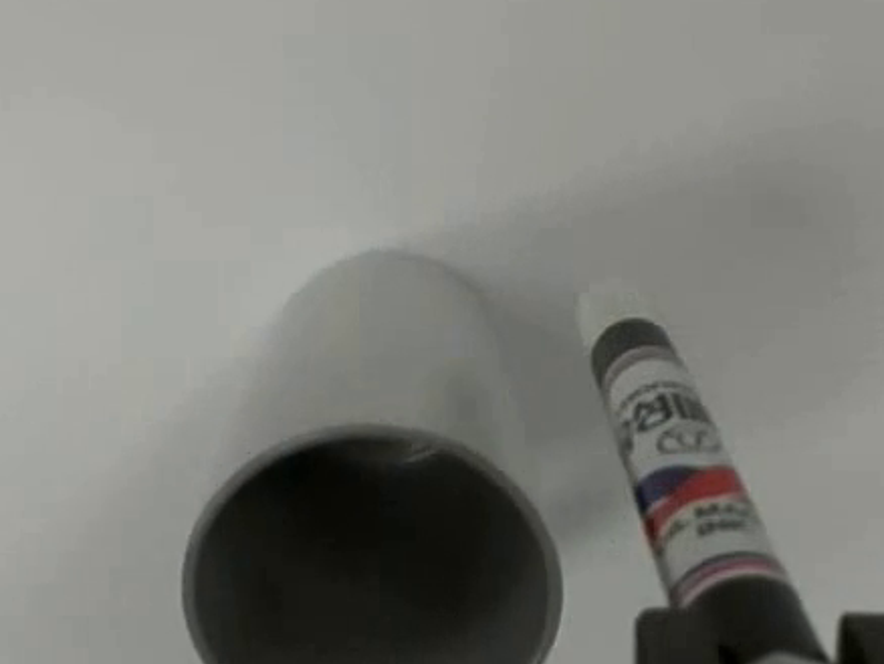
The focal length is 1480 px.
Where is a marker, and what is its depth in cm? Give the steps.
Location: (727, 582)
Endpoints: (652, 553), (756, 504)
Apparent size = sqrt((756 - 652)**2 + (553 - 504)**2) = 115 px
True size ~ 1.6 cm
Distance = focal length * true size / apparent size = 1480 * 1.6 / 115 = 20.6 cm
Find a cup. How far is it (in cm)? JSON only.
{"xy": [370, 547], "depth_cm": 39.8}
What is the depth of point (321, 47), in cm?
39.6
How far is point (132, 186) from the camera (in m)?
0.411
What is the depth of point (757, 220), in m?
0.429
